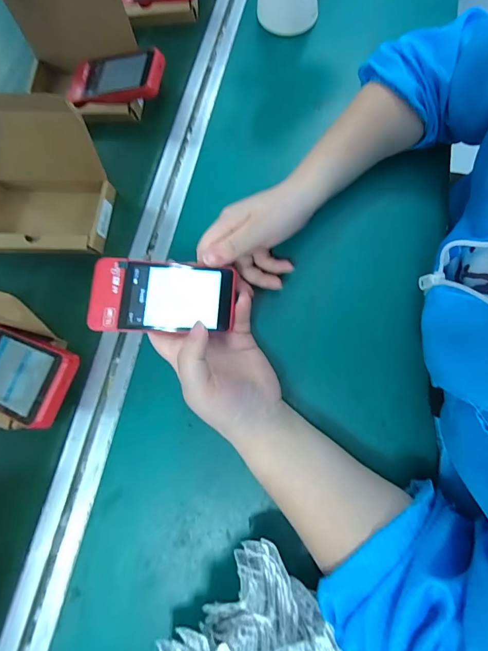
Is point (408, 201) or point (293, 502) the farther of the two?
point (408, 201)

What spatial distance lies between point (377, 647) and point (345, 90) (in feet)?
1.716

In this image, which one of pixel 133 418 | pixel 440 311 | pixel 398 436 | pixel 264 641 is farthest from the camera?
pixel 133 418

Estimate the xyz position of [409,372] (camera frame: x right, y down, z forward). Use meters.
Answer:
(0.167, 0.040, 0.376)

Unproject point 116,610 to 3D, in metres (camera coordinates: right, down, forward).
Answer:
(-0.096, 0.219, 0.394)

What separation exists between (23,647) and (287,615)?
0.227 m

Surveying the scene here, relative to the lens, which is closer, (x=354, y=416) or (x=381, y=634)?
(x=381, y=634)

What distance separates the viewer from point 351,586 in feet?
1.016

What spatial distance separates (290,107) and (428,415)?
0.387 metres

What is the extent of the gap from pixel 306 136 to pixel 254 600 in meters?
0.458

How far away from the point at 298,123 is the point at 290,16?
0.146 metres

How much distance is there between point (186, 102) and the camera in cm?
44.7

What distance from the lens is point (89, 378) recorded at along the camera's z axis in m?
0.428

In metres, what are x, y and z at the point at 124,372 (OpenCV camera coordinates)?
(-0.111, 0.035, 0.414)

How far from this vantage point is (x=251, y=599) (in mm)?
359

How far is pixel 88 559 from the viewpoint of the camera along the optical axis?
0.403 metres

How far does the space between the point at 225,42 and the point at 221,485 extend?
52.3 cm

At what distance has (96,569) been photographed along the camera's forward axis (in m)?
0.400

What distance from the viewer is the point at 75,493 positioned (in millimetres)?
417

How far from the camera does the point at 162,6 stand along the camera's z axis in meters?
0.437

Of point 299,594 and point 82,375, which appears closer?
point 299,594

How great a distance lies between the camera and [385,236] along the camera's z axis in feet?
1.286

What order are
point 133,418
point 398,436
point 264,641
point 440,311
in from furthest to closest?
point 133,418, point 398,436, point 264,641, point 440,311
